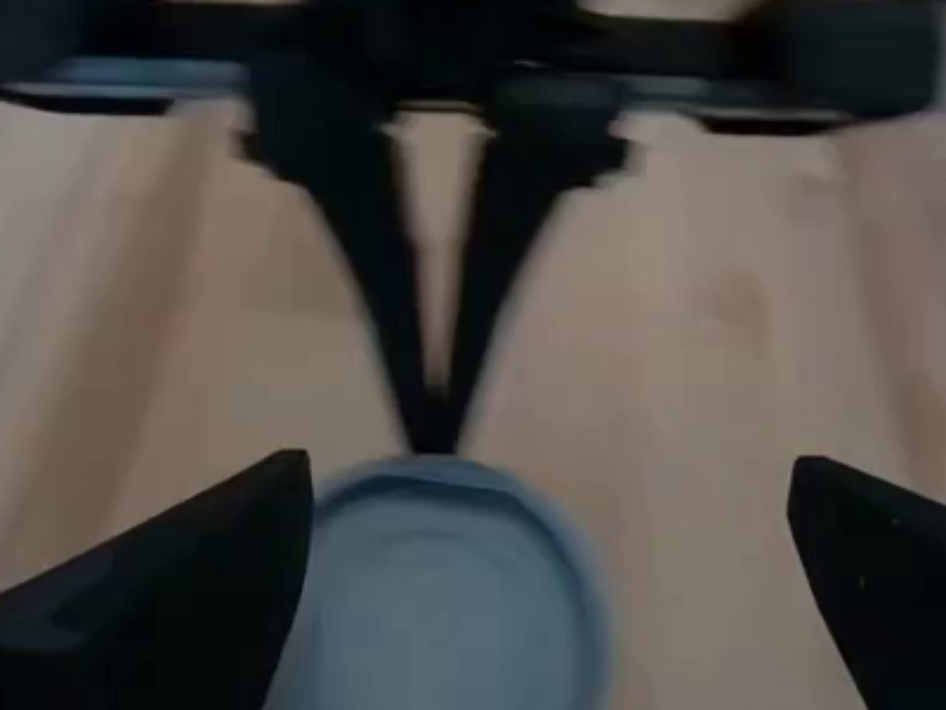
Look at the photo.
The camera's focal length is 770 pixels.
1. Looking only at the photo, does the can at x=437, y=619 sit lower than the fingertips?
Yes.
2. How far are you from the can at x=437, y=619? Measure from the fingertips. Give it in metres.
0.043 metres away.
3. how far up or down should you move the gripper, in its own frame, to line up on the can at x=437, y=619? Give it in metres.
The gripper should go 0.033 metres down.
